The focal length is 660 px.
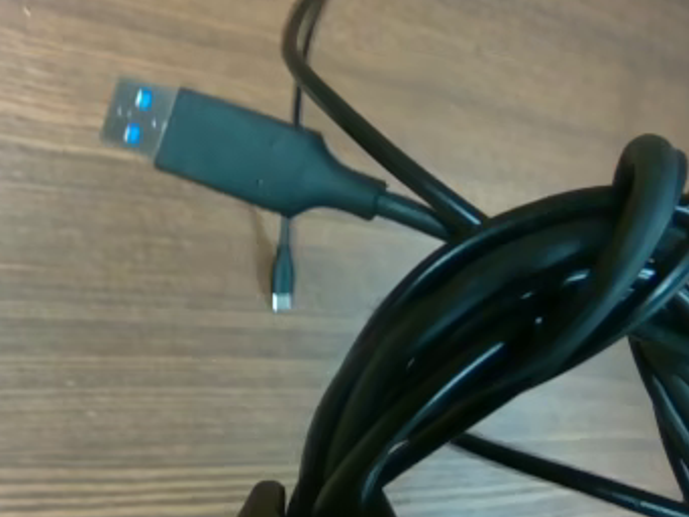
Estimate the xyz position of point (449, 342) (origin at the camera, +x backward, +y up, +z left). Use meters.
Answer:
(-0.094, -0.012, -0.015)

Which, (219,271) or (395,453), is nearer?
(395,453)

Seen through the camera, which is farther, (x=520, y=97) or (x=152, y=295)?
(x=520, y=97)

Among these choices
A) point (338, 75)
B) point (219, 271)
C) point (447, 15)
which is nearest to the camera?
point (219, 271)

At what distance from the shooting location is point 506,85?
35.5 centimetres

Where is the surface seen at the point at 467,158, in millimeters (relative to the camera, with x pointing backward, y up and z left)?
(-342, 51, -63)

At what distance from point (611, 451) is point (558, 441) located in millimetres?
45

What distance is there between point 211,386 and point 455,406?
202mm

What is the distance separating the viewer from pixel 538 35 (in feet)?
1.200

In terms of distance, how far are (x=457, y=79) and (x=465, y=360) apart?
0.273 metres

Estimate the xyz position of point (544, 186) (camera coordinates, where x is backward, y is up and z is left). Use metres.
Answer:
(-0.367, 0.039, -0.110)

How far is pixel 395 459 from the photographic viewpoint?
88mm

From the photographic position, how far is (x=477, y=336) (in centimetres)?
9.3

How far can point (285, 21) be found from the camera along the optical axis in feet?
0.970

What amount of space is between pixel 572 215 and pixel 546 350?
0.021 metres

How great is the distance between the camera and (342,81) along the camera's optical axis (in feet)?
1.013

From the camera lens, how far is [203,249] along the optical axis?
0.906 ft

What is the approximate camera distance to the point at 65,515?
24.8 centimetres

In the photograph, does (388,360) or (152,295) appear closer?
(388,360)

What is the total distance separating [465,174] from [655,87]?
15.9cm

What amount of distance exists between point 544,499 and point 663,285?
310mm

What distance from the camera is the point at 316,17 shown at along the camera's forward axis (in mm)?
303

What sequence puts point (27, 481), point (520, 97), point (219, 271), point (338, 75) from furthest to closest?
point (520, 97)
point (338, 75)
point (219, 271)
point (27, 481)
